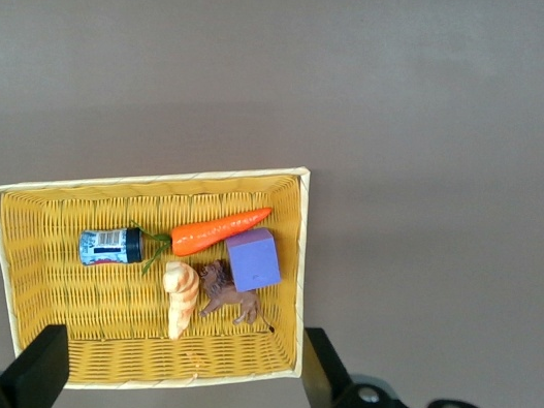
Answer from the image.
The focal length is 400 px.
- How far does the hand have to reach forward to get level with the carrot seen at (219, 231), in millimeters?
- 366 millimeters
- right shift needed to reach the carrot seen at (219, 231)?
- Yes
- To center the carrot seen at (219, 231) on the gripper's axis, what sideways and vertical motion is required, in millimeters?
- Right 18 millimeters and down 38 millimeters
